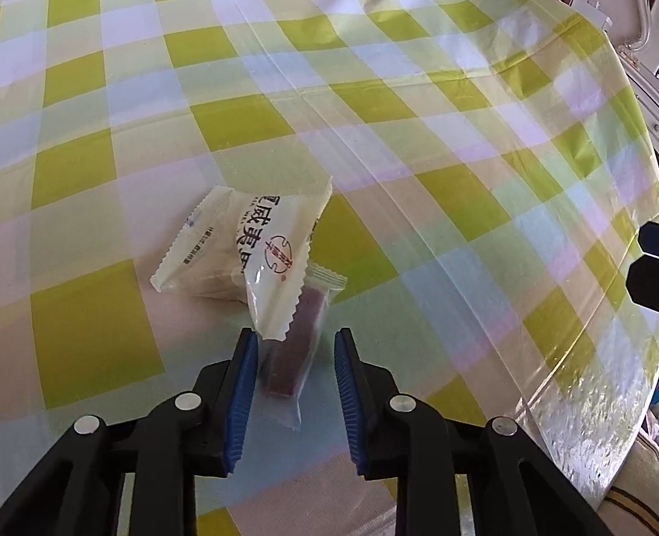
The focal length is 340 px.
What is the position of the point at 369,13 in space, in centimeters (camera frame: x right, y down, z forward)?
(5.4, -28.8, 30.4)

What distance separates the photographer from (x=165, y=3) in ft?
0.732

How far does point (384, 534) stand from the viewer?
0.100m

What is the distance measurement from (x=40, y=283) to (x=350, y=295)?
0.147 meters

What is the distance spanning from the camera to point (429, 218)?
7.46 inches

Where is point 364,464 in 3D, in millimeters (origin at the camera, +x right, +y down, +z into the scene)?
(9, 45, 69)

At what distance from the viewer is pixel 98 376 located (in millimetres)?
105

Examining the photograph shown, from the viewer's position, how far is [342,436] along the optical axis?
119mm

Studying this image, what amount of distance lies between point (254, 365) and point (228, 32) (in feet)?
0.949

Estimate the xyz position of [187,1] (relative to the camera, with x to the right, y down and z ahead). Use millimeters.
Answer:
(-133, -264, 234)

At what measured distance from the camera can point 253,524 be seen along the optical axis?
3.68 inches

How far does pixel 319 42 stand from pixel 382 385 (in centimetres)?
30.9

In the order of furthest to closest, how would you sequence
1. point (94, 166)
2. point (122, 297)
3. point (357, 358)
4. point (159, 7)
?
point (159, 7) > point (94, 166) > point (122, 297) > point (357, 358)

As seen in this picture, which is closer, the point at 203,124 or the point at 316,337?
the point at 316,337

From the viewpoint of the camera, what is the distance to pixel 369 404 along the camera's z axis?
8.3 centimetres

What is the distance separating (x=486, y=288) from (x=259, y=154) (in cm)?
15.0

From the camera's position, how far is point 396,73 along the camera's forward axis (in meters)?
0.275

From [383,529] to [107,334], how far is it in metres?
0.136

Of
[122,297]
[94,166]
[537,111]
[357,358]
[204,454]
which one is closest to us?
[204,454]

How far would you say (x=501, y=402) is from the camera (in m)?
0.140

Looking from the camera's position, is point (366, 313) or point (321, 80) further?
point (321, 80)

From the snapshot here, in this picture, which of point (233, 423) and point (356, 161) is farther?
point (356, 161)

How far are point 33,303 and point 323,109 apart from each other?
0.219 meters
